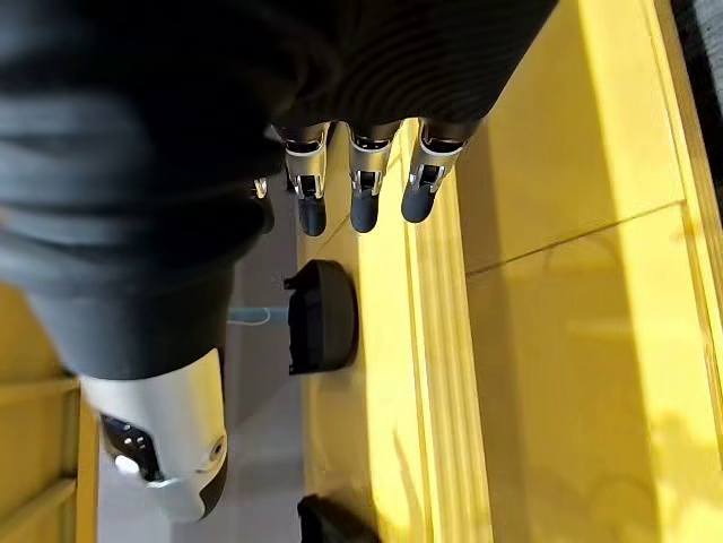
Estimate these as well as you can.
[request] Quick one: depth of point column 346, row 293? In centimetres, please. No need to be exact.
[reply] 32 cm
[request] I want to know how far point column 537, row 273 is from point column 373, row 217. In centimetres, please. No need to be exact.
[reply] 49 cm
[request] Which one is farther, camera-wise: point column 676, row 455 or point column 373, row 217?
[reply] Point column 676, row 455
